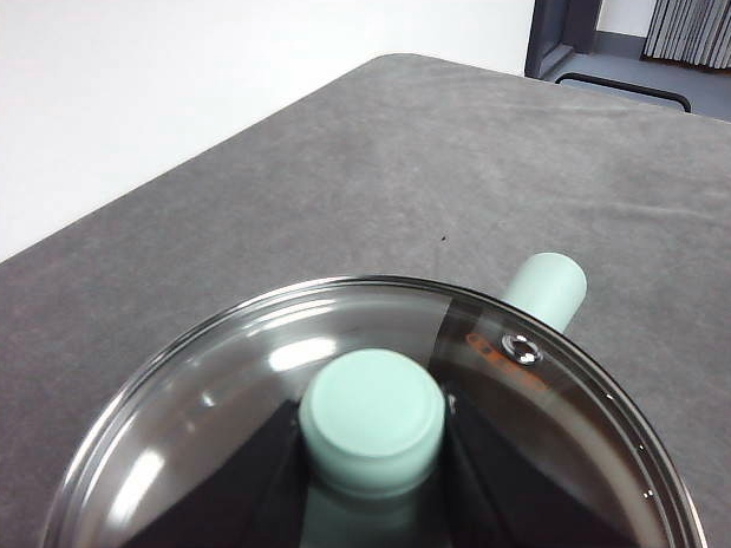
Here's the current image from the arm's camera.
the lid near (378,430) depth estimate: 10.4cm
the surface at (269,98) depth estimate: 63.7cm
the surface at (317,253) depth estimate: 44.8cm
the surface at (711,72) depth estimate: 279.0cm
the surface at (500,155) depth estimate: 56.5cm
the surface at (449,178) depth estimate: 53.2cm
